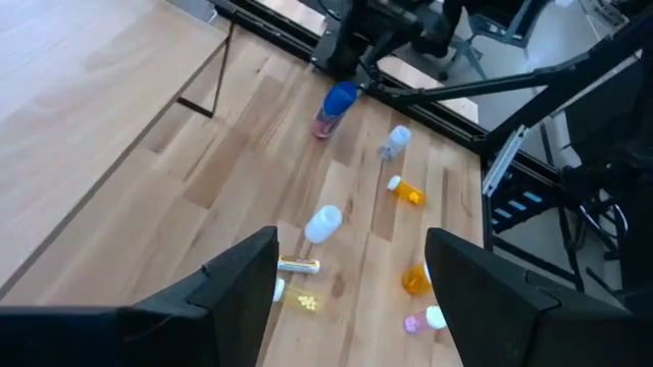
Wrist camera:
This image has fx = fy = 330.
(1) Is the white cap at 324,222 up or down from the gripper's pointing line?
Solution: down
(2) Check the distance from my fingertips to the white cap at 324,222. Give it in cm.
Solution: 31.6
